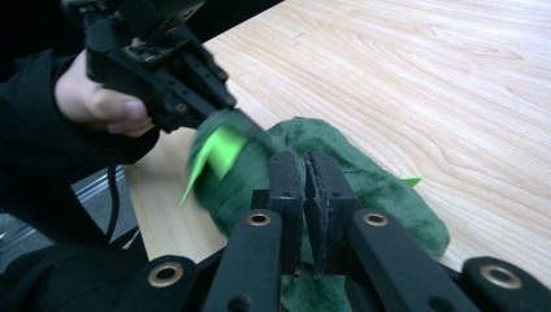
Question: Taking depth into account, what's the distance between the spot at pixel (354, 233) and the plush at (390, 200)?
[1] 4.3 inches [2] 2.1 inches
Answer: 1

Question: Taking depth into account, what's the distance between the spot at pixel (22, 86) and the spot at pixel (330, 209)?
[1] 14.9 inches [2] 10.2 inches
Answer: 2

Question: Taking depth into account, what's the distance between the spot at pixel (447, 124) and the spot at pixel (455, 239)?
[1] 4.5 inches [2] 3.1 inches [3] 6.6 inches [4] 2.1 inches
Answer: 1

